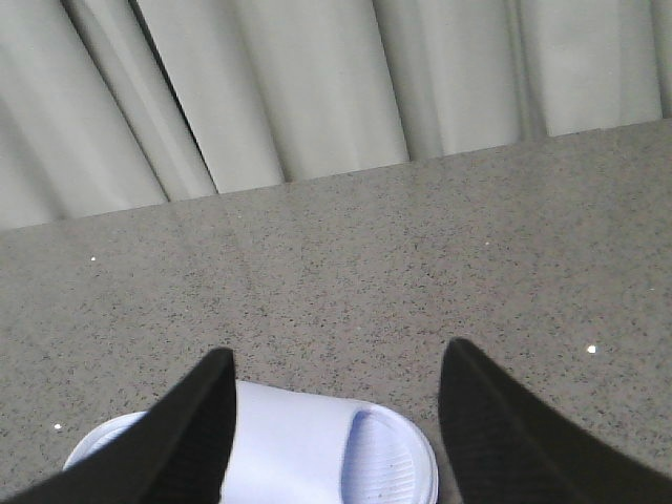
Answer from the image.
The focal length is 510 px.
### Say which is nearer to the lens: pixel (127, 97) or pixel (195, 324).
pixel (195, 324)

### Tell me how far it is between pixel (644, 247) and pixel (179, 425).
44.2 cm

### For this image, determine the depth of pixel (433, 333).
40.0 cm

